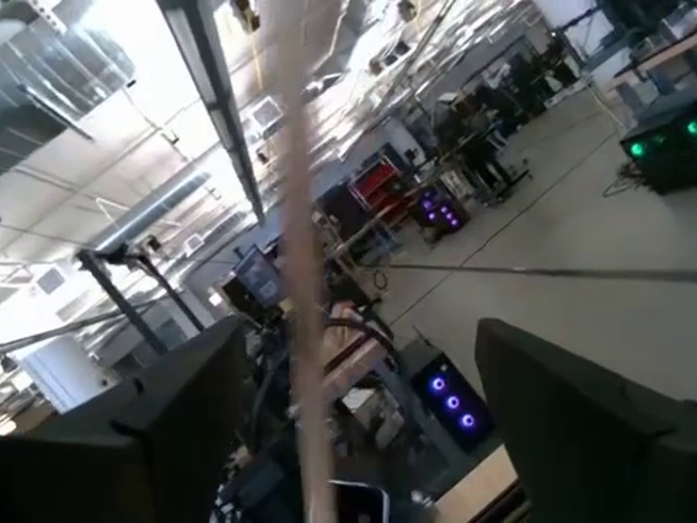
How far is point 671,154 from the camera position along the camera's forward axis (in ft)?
10.45

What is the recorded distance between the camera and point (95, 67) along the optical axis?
7.613 feet

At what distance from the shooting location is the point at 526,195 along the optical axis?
5.00 metres

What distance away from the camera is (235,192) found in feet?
16.45

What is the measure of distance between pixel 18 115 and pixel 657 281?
3352 mm

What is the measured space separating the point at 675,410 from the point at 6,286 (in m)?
5.23

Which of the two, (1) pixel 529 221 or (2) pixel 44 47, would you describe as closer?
(2) pixel 44 47

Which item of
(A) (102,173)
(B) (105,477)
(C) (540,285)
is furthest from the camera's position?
(A) (102,173)

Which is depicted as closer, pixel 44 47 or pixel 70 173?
pixel 44 47

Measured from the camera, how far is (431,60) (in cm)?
497.4

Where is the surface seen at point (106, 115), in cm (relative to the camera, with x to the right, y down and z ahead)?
(-195.1, -117.8, 368.4)

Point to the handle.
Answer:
(296,247)

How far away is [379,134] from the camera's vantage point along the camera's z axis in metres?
5.06

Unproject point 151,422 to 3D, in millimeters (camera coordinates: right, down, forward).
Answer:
(-26, 21, 60)

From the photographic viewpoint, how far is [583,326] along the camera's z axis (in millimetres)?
2689

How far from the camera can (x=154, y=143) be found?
14.981 feet

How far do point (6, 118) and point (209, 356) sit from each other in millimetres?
2690

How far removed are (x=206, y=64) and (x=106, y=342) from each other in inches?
124.08
